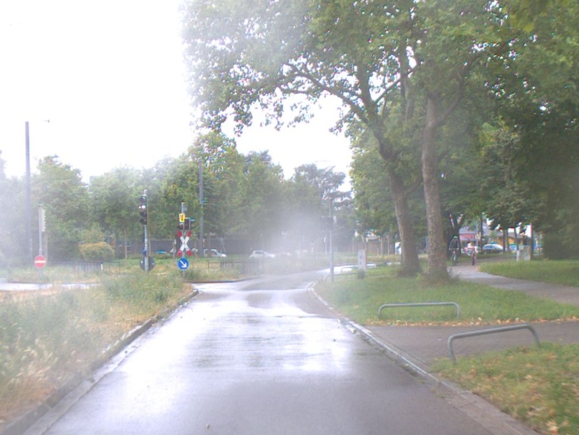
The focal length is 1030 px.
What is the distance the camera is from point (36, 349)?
10.7 metres

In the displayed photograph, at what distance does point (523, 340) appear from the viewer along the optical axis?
1498 centimetres

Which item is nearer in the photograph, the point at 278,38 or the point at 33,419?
the point at 33,419

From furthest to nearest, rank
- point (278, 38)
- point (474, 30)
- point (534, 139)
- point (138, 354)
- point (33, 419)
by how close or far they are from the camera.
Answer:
1. point (534, 139)
2. point (278, 38)
3. point (474, 30)
4. point (138, 354)
5. point (33, 419)

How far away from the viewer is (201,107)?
37657mm

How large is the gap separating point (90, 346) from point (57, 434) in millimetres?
4827

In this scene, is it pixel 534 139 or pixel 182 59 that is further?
pixel 534 139

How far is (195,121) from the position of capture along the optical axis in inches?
1495

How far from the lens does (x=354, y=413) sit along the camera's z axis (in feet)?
32.6

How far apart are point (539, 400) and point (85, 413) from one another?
177 inches

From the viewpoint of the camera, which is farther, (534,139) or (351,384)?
(534,139)

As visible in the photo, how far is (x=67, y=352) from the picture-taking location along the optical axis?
1147cm

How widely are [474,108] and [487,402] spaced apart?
26.5 metres

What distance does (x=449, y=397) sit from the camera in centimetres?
1109

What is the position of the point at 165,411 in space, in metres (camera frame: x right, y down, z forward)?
(-1.21, 1.81, 10.02)

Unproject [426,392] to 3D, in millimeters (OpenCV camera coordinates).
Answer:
(1537, 1871, 11552)

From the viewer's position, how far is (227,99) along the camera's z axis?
40.5 metres

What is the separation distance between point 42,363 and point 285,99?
30572mm

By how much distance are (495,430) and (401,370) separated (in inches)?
179

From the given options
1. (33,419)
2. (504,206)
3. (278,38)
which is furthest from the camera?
(504,206)

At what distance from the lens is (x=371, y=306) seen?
81.5 feet

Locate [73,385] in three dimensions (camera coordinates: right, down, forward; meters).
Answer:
(-2.29, 1.70, 10.85)

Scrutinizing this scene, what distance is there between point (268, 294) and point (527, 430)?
2697 cm
